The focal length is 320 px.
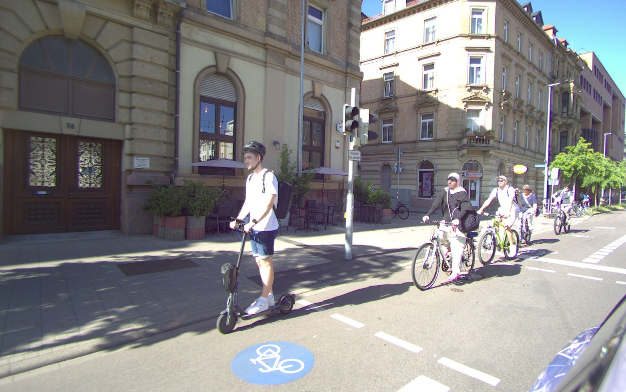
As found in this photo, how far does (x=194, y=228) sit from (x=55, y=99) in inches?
181

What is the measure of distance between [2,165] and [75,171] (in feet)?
4.69

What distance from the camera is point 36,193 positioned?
8057 millimetres

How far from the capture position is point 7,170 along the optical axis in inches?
303

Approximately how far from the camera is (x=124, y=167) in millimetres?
8905

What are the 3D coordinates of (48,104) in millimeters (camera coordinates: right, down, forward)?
(-6428, -2081, 7990)

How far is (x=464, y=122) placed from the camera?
24.3 m

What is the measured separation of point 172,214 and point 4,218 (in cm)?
379

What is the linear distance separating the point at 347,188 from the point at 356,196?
563 mm

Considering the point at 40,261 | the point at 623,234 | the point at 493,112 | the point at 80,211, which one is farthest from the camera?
the point at 493,112

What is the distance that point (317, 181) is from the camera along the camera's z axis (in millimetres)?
13026

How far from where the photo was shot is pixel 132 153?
8.94m

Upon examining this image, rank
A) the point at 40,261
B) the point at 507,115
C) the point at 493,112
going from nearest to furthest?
the point at 40,261
the point at 493,112
the point at 507,115

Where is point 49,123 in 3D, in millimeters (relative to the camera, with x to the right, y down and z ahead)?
(-6282, -1608, 7849)

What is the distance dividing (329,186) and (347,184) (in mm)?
1013

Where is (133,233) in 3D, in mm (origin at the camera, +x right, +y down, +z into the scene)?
(-4725, 1054, 8708)

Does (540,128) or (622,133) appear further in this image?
(622,133)

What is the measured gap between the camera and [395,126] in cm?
2762

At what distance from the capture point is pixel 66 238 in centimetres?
786

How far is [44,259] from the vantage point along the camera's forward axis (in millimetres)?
5998

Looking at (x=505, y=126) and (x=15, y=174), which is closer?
(x=15, y=174)

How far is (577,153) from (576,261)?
1089 inches

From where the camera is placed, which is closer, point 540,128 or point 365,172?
point 365,172
